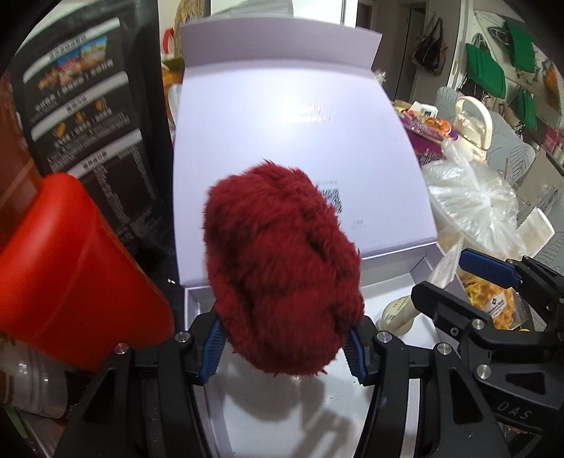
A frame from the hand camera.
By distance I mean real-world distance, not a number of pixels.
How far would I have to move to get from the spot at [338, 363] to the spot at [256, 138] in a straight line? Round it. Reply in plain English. I get 19 cm.
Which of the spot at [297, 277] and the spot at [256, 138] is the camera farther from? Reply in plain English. That's the spot at [256, 138].
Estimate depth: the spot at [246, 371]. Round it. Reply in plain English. That's 15 cm.
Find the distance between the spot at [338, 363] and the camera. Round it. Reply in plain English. Close to 15 cm.
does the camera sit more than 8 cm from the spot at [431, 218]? Yep.
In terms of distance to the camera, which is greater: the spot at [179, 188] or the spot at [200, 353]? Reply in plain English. The spot at [179, 188] is the farther one.
